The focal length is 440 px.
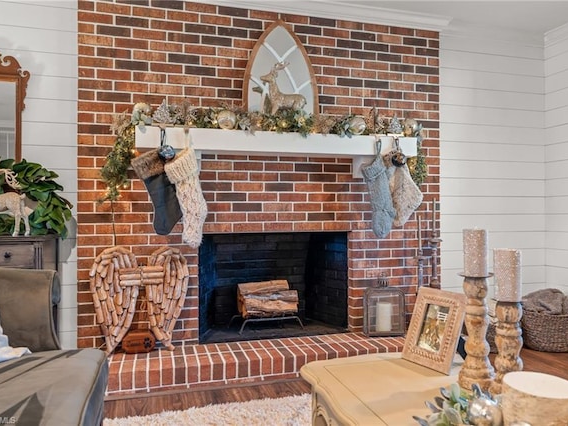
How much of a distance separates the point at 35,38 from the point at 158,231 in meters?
1.43

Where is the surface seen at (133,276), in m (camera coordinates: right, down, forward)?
(-0.88, 0.37, 2.59)

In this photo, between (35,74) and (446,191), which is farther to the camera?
(446,191)

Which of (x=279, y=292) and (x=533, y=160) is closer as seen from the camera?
(x=279, y=292)

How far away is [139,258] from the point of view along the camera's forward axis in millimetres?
2807

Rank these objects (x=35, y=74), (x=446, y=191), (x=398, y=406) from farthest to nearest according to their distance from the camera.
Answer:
1. (x=446, y=191)
2. (x=35, y=74)
3. (x=398, y=406)

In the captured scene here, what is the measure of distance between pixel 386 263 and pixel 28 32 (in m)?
2.81

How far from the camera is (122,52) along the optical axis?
9.16 ft

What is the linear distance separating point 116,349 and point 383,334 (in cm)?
176

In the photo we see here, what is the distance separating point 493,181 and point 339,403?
2.97 m

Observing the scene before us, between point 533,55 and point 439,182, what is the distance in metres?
1.47

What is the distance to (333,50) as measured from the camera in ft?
10.3

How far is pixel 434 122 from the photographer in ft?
11.0

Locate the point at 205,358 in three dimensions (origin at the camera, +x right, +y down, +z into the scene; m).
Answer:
(-0.47, 0.86, 2.61)

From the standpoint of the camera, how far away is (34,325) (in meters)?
1.67

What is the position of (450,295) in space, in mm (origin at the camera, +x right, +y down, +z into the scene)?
(580, 287, 1512)

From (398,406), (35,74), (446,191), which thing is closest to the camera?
(398,406)

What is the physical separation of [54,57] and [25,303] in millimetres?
1767

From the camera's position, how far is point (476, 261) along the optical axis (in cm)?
127

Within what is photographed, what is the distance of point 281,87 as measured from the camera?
2.98 metres

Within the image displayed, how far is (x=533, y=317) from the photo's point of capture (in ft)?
10.4

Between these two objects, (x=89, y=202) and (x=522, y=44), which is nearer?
(x=89, y=202)

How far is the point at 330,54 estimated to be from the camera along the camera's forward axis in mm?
3144
